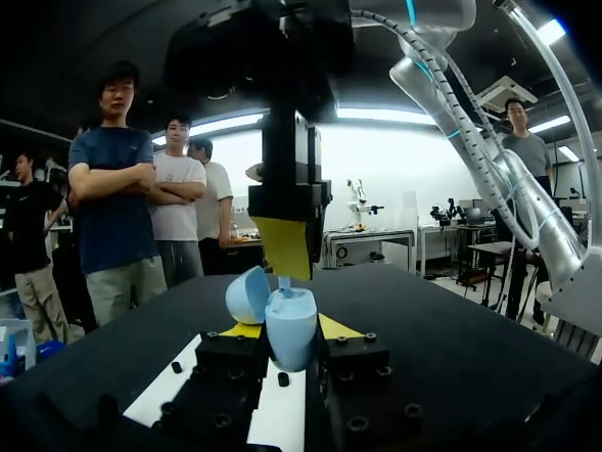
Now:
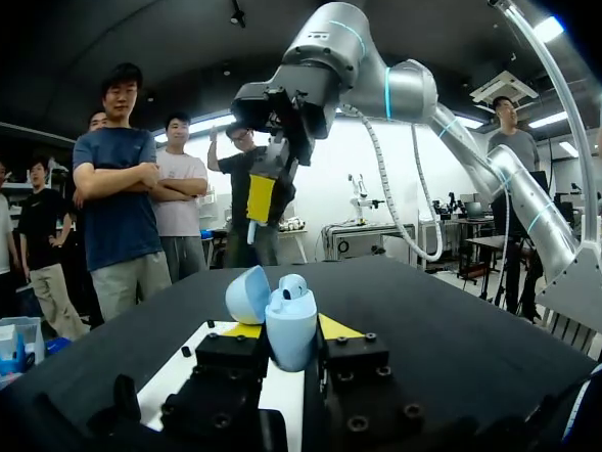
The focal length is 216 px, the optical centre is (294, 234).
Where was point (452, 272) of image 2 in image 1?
[451, 278]
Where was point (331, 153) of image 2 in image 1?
[330, 157]
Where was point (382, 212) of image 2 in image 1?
[381, 218]
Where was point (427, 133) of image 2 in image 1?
[427, 138]
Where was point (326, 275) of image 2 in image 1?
[325, 280]
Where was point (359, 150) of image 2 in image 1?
[358, 156]
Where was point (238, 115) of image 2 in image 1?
moved
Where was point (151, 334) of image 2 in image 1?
[142, 344]
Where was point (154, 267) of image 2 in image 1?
[150, 272]
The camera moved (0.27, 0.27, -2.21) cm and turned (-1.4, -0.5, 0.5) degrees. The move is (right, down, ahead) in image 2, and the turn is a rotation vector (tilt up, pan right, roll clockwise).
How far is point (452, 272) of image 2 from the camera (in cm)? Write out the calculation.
Same point in image 1: (451, 278)
Lens distortion: too large to triangulate
Estimated depth ≈ 244.2 cm
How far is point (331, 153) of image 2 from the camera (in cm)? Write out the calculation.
Same point in image 1: (330, 157)
Lens distortion: small
With the camera's turn undone = (330, 157) rotated by (1.4, 0.5, -0.5) degrees = (332, 151)
Parallax in y = 151 - 153 = -2 px, too small to triangulate
Estimated depth ≈ 300.3 cm
